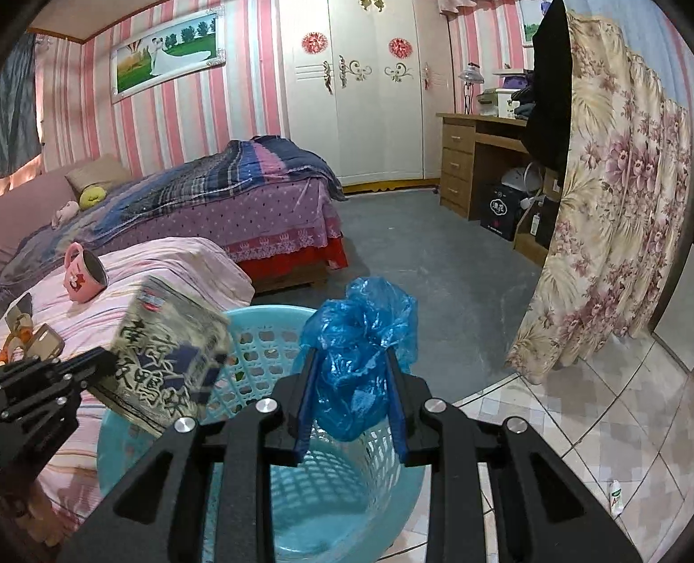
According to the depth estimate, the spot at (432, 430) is 7 cm from the camera.
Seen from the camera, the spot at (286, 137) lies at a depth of 245 cm.
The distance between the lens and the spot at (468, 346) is 84 cm.
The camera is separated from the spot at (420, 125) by 218 cm.
